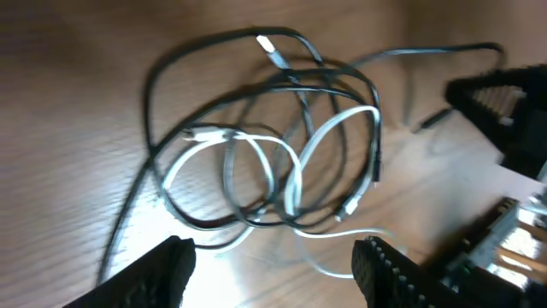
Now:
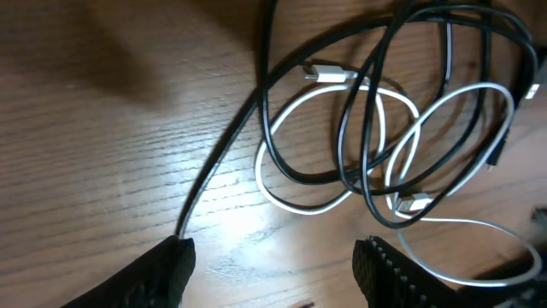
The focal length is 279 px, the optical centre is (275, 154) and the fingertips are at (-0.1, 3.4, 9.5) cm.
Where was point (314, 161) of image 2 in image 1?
[213, 209]
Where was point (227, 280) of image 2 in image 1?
out of view
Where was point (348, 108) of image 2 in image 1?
[230, 158]
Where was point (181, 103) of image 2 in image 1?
[88, 182]
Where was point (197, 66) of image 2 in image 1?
[99, 150]
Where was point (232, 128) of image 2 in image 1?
[133, 191]
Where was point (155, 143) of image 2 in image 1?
[69, 219]
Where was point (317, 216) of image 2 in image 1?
[232, 253]
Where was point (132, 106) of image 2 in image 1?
[41, 191]
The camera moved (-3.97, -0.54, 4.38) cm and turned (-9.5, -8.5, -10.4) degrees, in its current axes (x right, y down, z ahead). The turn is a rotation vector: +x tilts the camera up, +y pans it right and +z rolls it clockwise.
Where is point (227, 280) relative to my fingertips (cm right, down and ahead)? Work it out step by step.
Same point in image 1: out of view, so can't triangulate
Depth by eye ≈ 19.6 cm
Right of the camera = (x − centre x) × depth / focal length = (227 − 275) × 19.6 / 279 = -3.4 cm
Down from the camera = (y − centre y) × depth / focal length = (280 − 154) × 19.6 / 279 = 8.9 cm
Offset = (right, down, depth) − fingertips = (-3.4, 8.9, 19.6) − (-0.1, 3.4, 9.5) = (-3.3, 5.5, 10.1) cm
Between the fingers? no
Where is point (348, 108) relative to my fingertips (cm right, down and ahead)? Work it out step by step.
Same point in image 1: (230, 158)
Lens distortion: small
Without the rotation = (230, 158) rotated by (9.5, 8.5, 10.4) degrees = (276, 107)
Disparity in x = 276 − 348 = -72 px
Pixels from centre = 276 − 275 = 1 px
Depth = (focal length × move right − pixels from centre × move ahead) / disparity = (279 × (-3.97) − 1 × 4.38) / (-72) = (-1107.63 − 4.38) / (-72) = -1112.01 / (-72) = 15.4 cm
Right of the camera = (x − centre x) × depth / focal length = (348 − 275) × 15.4 / 279 = 4.0 cm
Down from the camera = (y − centre y) × depth / focal length = (108 − 154) × 15.4 / 279 = -2.5 cm
Offset = (right, down, depth) − fingertips = (4.0, -2.5, 15.4) − (-0.1, 3.4, 9.5) = (4.1, -5.9, 5.9) cm
Between the fingers? no
